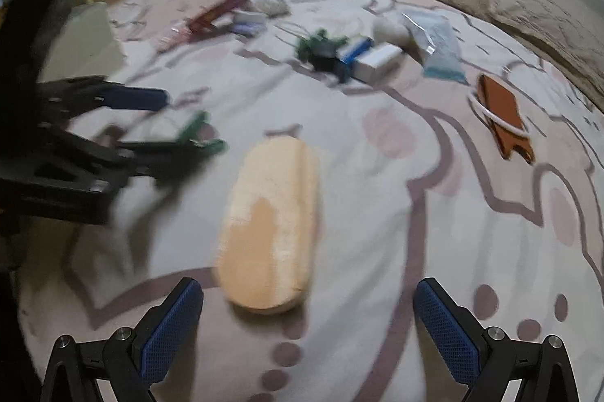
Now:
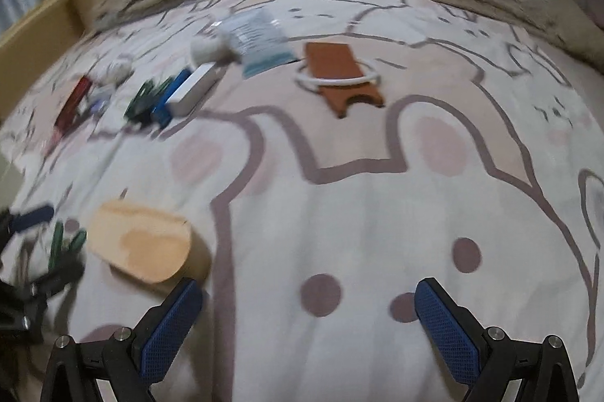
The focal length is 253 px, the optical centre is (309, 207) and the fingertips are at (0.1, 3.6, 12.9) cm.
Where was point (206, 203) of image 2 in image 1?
[401, 181]
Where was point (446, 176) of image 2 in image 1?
[562, 243]
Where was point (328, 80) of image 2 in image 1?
[499, 120]
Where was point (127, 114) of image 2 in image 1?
[302, 49]
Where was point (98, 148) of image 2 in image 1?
[253, 67]
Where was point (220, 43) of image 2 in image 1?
[407, 33]
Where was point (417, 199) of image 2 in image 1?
[546, 253]
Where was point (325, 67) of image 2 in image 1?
[497, 106]
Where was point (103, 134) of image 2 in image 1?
[260, 56]
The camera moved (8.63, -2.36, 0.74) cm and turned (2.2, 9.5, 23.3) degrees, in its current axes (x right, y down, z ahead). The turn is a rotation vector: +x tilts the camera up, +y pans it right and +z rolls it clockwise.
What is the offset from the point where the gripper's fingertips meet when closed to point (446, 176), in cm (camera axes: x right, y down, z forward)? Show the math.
Match in image 1: (562, 243)
Lens distortion: too large to triangulate
Depth by eye ≈ 14.6 cm
Right of the camera ≈ 8.9 cm
Down from the camera ≈ -2.0 cm
From the fingertips = (right, down, depth) − fingertips = (8.9, -2.0, 14.6) − (0.1, 3.6, 12.9) = (8.8, -5.6, 1.7) cm
Between the fingers? no
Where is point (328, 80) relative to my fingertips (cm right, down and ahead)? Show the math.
Match in image 1: (499, 120)
Lens distortion: too large to triangulate
Depth by eye ≈ 19.1 cm
Right of the camera ≈ 1.5 cm
Down from the camera ≈ -10.6 cm
From the fingertips = (right, down, depth) − fingertips = (1.5, -10.6, 19.1) − (0.1, 3.6, 12.9) = (1.4, -14.2, 6.2) cm
Between the fingers? no
